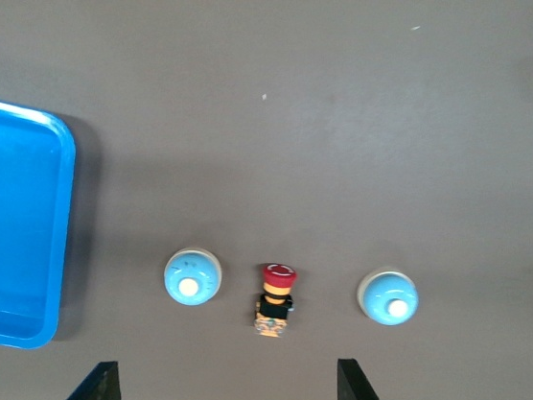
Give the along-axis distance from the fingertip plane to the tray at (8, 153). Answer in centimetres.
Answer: 25.0
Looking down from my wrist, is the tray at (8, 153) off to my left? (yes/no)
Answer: Yes
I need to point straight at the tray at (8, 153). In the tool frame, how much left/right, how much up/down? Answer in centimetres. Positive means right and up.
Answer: -25.0, 11.6
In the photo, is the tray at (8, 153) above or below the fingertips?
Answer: Above
